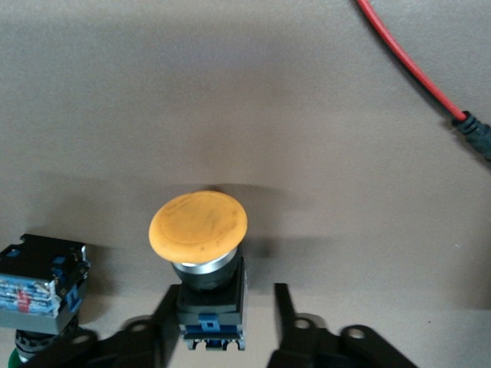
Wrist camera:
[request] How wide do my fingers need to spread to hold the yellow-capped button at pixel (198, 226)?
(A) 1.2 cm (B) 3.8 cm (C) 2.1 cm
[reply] B
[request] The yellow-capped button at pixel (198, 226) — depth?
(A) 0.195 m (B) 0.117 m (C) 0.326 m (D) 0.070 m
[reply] B
